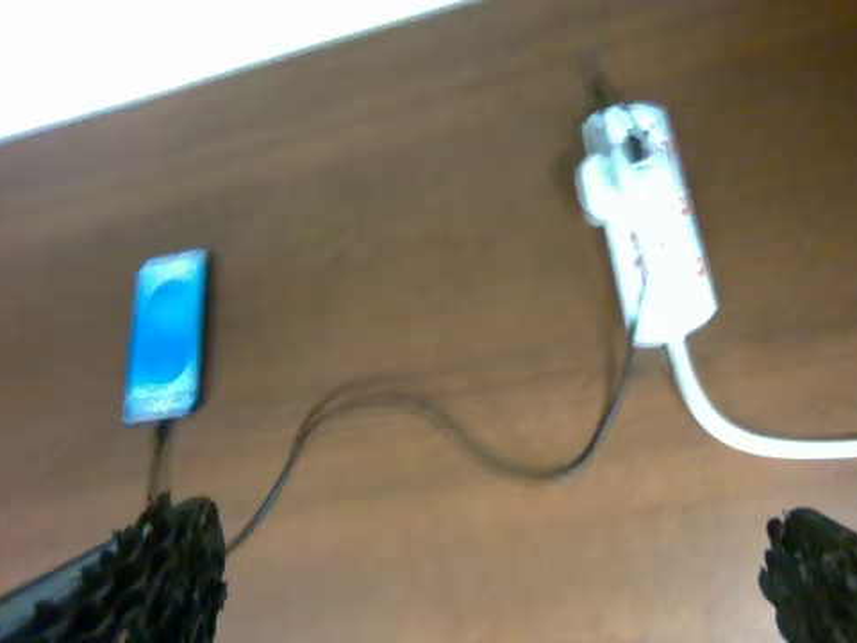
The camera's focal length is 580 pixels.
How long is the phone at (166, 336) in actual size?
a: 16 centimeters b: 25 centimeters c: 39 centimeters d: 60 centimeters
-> a
